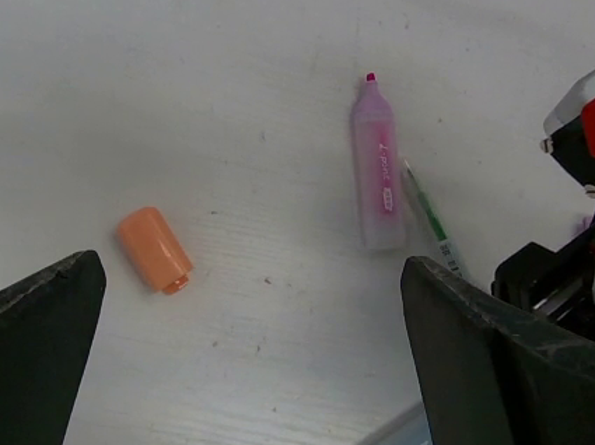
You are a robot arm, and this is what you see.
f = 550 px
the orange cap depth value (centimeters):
27.3
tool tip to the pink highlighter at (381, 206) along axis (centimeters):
11.3
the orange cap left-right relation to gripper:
left
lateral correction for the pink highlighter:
right
